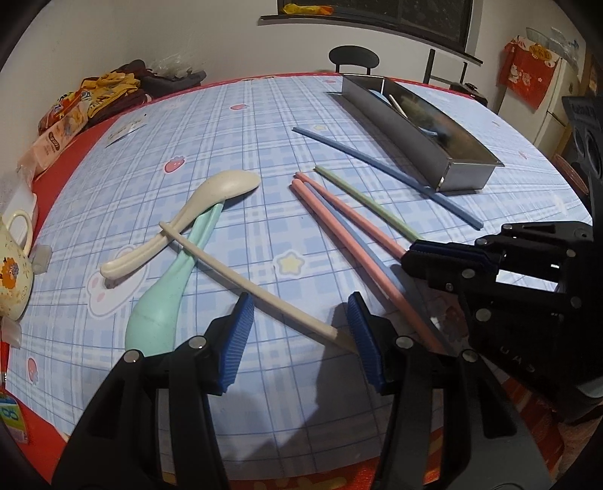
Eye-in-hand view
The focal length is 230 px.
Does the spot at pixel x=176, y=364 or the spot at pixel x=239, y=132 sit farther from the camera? Looks like the spot at pixel x=239, y=132.
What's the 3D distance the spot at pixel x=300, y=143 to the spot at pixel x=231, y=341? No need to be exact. approx 0.21 m
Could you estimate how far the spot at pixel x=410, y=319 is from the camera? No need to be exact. It's about 0.12 m away.
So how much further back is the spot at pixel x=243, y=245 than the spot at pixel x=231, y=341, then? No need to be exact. By about 0.07 m.
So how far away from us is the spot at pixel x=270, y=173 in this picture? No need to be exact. Estimated at 0.20 m.
